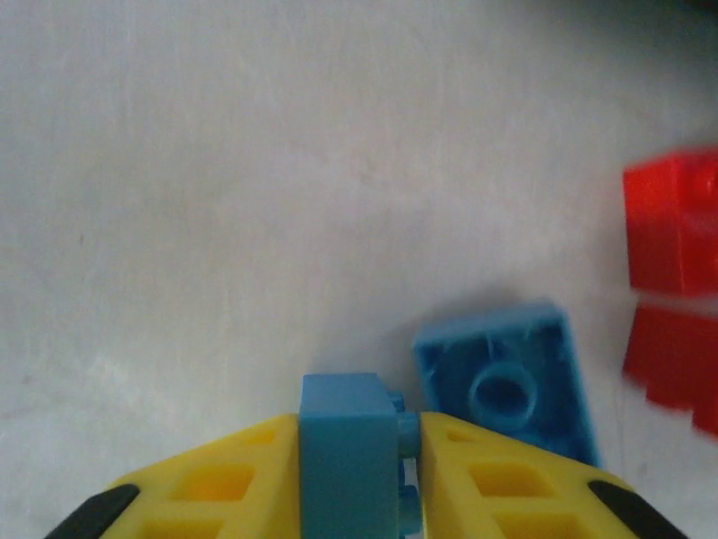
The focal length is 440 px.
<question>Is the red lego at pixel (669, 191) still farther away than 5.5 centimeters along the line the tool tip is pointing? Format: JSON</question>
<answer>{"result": false}</answer>
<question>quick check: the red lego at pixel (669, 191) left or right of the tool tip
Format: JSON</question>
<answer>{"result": "right"}</answer>
